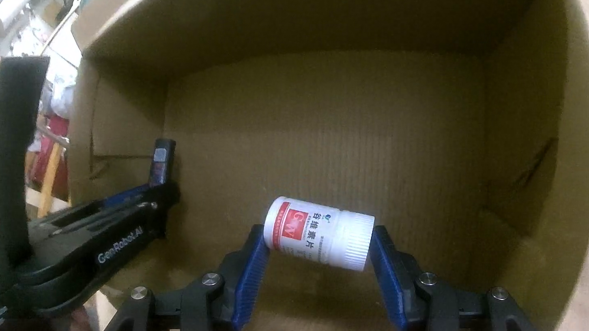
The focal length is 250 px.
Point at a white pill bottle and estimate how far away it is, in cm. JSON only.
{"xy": [319, 232], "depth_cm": 10.6}
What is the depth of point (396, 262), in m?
0.09
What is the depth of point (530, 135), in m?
0.07
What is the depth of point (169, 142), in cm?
17.7
